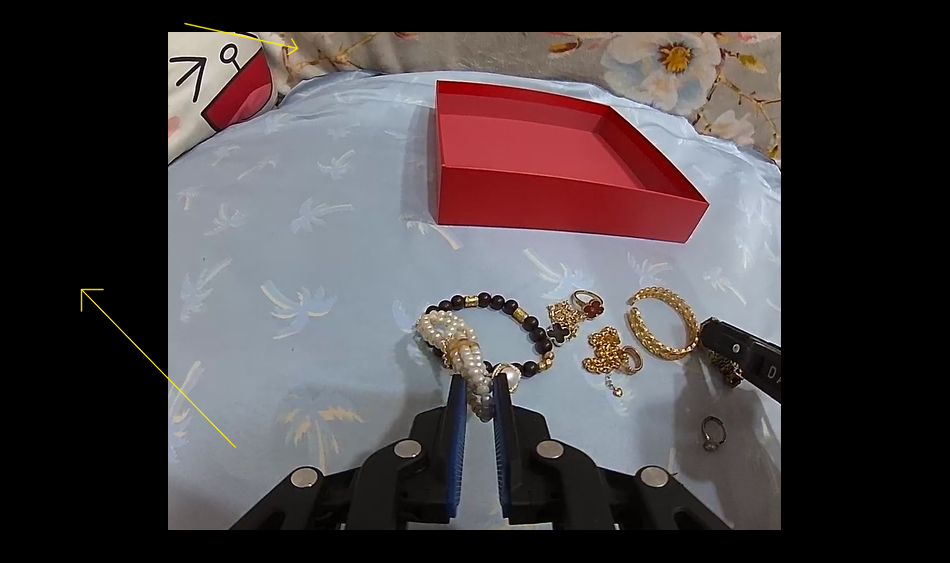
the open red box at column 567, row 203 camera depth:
24.3 centimeters.
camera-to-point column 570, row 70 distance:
48.2 centimeters.
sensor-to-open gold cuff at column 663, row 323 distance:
20.9 centimeters.
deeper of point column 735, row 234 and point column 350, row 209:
Point column 735, row 234.
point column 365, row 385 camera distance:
15.4 centimeters.
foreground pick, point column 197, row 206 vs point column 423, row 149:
Point column 197, row 206.
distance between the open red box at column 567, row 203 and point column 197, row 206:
32.6 centimeters.
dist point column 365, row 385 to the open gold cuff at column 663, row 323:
19.4 centimeters.
